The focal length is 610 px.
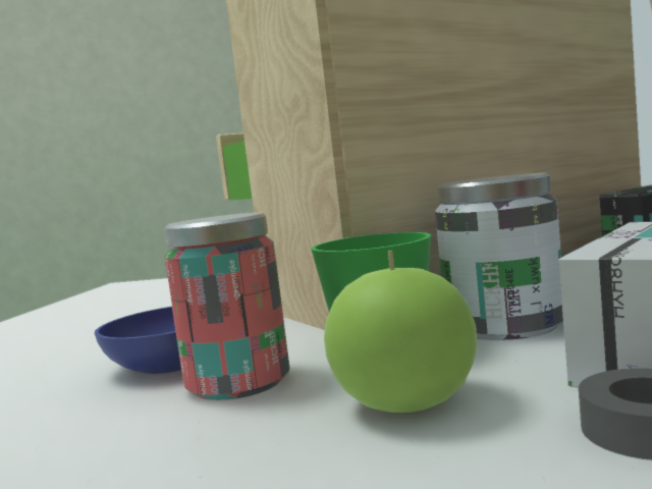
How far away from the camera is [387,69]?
48.1 cm

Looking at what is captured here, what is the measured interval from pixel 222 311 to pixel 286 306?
0.21 meters

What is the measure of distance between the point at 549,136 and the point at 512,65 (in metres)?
0.08

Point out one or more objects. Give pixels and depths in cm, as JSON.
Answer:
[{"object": "box", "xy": [643, 301], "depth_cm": 30.2}, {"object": "jar", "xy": [502, 253], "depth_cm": 41.9}]

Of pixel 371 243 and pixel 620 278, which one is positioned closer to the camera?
pixel 620 278

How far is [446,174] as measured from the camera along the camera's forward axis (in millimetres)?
516

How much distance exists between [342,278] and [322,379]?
6.7cm

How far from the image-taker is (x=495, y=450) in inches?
10.74

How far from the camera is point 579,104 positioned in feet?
1.97

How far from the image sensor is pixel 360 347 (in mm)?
300

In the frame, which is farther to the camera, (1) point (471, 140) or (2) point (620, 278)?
(1) point (471, 140)

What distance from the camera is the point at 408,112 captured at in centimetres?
49.3

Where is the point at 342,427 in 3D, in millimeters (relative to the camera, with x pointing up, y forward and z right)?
(-96, 318, 9)

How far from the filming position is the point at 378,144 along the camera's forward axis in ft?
1.57

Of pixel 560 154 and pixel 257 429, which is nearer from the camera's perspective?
pixel 257 429

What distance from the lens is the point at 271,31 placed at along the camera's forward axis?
1.692 feet

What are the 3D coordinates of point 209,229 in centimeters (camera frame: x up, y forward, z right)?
(0.9, 36.5, -7.0)

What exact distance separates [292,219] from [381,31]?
0.570 ft
